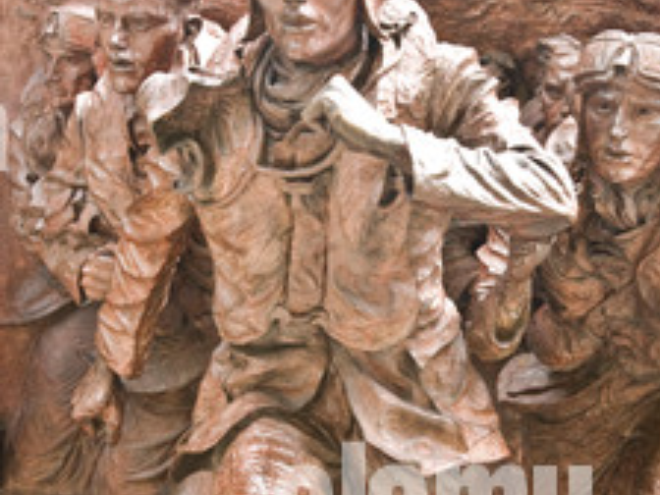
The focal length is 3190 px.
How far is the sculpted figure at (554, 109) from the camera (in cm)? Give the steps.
Endpoints: (572, 35), (565, 165)
True size ≈ 30.5 cm
Size in pixels = sqrt((572 - 565)^2 + (165 - 35)^2) = 130 px
Depth = focal length * true size / size in pixels = 3190 * 30.5 / 130 = 748.4 cm
